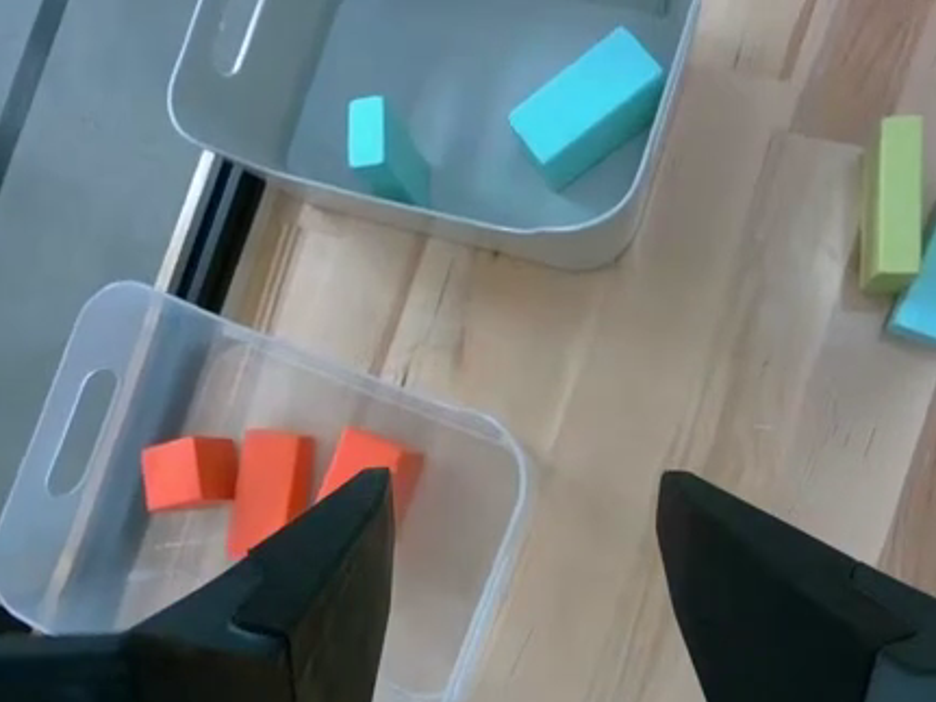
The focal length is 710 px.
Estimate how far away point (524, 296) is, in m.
0.320
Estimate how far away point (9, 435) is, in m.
1.472
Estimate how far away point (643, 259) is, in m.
0.309
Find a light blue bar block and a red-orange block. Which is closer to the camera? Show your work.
Light blue bar block: at (385, 159), depth: about 28.3 cm
Red-orange block: at (187, 464), depth: about 31.7 cm
Depths: 28.3 < 31.7
Closer: light blue bar block
